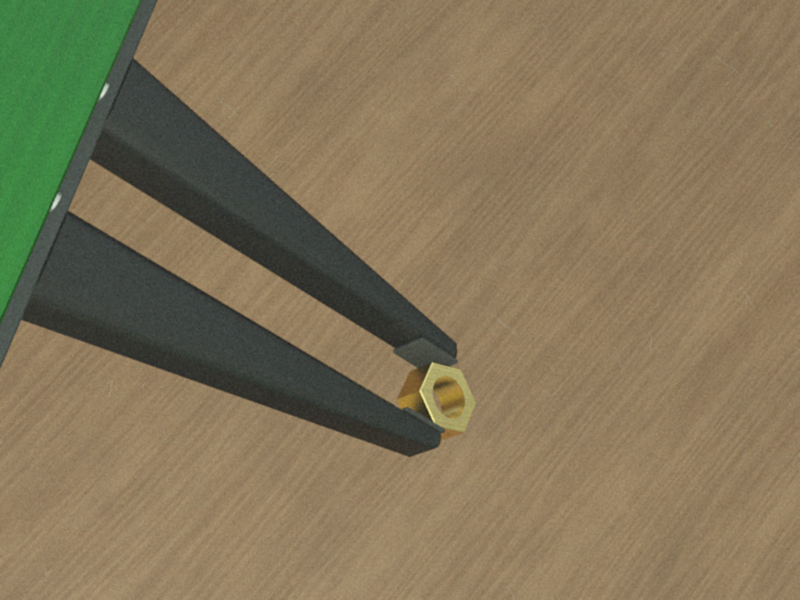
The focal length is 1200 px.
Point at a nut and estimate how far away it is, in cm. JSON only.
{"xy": [448, 395], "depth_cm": 35.5}
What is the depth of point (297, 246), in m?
0.322
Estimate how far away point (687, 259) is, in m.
0.550
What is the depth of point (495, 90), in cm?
57.8
